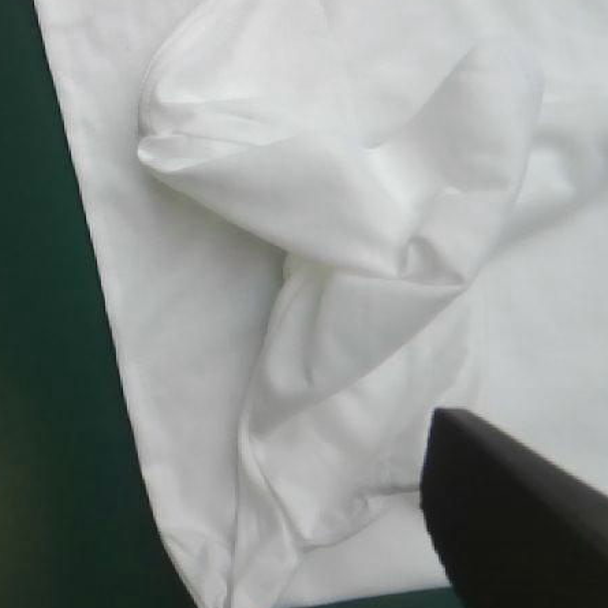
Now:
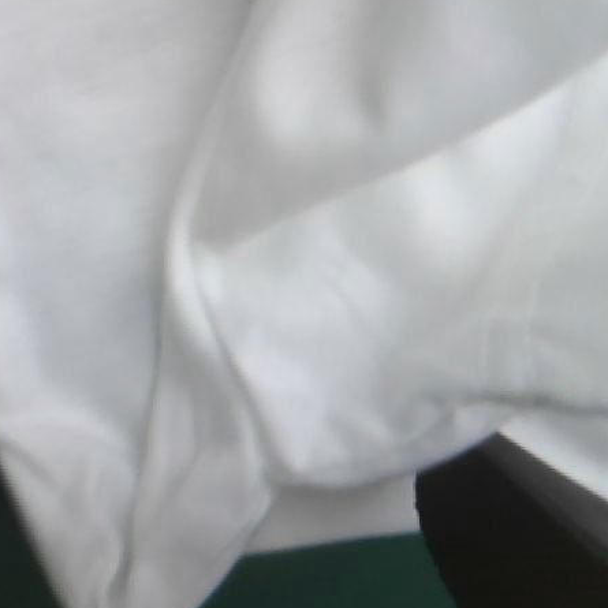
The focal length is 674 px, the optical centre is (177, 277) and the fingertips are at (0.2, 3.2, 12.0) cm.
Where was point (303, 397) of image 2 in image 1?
[307, 504]
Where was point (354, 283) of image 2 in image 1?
[326, 450]
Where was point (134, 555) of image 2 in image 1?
[233, 587]
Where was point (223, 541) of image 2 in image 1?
[276, 577]
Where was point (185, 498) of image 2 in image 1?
[256, 557]
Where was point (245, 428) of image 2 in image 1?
[281, 521]
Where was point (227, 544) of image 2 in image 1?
[278, 579]
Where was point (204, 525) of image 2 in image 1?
[266, 570]
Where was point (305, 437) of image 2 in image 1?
[310, 522]
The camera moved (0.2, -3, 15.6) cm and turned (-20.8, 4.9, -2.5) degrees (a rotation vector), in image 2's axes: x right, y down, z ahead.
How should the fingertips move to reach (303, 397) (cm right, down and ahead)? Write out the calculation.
Same point in image 1: (307, 504)
Lens distortion: small
Without the rotation = (307, 504) rotated by (20.8, -4.9, 2.5) degrees = (238, 254)
Shift in y = 254 - 397 = -143 px
Pixels from centre = 254 - 277 = -23 px
Depth = (focal length * move down - pixels from centre * move ahead) / shift = (674 * (-3) - (-23) * 15.6) / (-143) = (-2022 - (-358.8)) / (-143) = -1663.2 / (-143) = 11.6 cm
Right of the camera = (x - centre x) * depth / focal length = (303 - 177) * 11.6 / 674 = 2.2 cm
Down from the camera = (y - centre y) * depth / focal length = (397 - 277) * 11.6 / 674 = 2.1 cm
Offset = (right, down, depth) - fingertips = (2.2, 2.1, 11.6) - (0.2, 3.2, 12.0) = (2.0, -1.1, -0.4) cm
Between the fingers? maybe
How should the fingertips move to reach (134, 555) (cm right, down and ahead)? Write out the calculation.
Same point in image 1: (233, 587)
Lens distortion: small
Without the rotation = (233, 587) rotated by (20.8, -4.9, 2.5) degrees = (165, 323)
Shift in y = 323 - 555 = -232 px
Pixels from centre = 323 - 277 = 46 px
Depth = (focal length * move down - pixels from centre * move ahead) / shift = (674 * (-3) - 46 * 15.6) / (-232) = (-2022 - 717.6) / (-232) = -2739.6 / (-232) = 11.8 cm
Right of the camera = (x - centre x) * depth / focal length = (134 - 177) * 11.8 / 674 = -0.8 cm
Down from the camera = (y - centre y) * depth / focal length = (555 - 277) * 11.8 / 674 = 4.9 cm
Offset = (right, down, depth) - fingertips = (-0.8, 4.9, 11.8) - (0.2, 3.2, 12.0) = (-1.0, 1.7, -0.2) cm
Between the fingers? maybe
